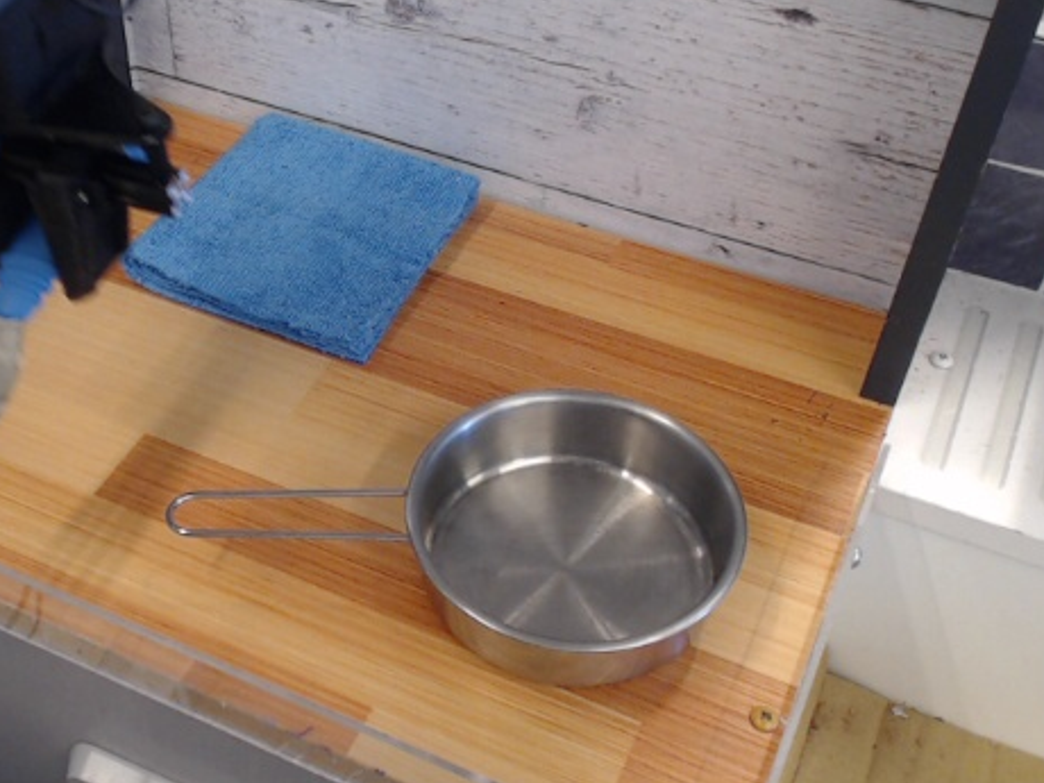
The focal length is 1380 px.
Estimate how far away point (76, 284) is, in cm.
41.6
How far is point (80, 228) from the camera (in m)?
0.392
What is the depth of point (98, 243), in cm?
41.8
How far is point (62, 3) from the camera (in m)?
0.375
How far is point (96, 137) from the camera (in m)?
0.371
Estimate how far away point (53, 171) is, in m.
0.384
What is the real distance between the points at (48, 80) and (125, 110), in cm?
2.3
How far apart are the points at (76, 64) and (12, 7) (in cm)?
3.6
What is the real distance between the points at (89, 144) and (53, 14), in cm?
3.6
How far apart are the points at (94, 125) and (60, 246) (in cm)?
4.5
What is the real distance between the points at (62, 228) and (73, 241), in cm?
0.5
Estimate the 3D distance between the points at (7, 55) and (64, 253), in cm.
6.6
